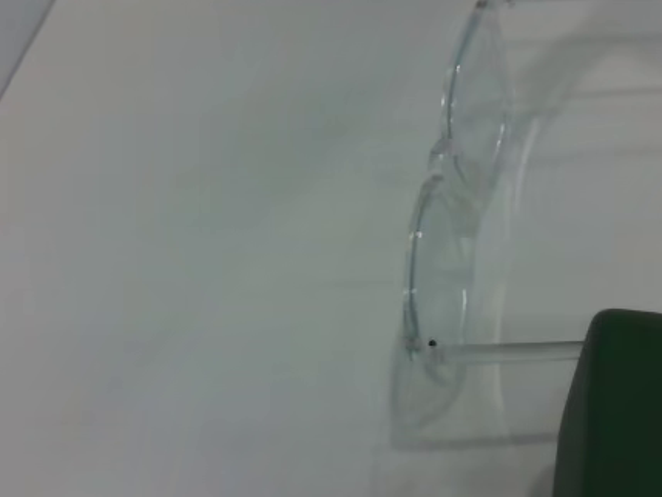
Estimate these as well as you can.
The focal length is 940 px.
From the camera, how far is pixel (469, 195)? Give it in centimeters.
Close to 33.7 cm.
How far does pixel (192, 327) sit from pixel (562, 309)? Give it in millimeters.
133 mm or so.
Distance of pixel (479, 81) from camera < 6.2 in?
nope
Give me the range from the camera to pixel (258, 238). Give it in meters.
0.360 m, roughly.
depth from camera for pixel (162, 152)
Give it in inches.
It's roughly 16.2 in from the lens.
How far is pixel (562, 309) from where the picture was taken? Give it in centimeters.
That's 29.6 cm.
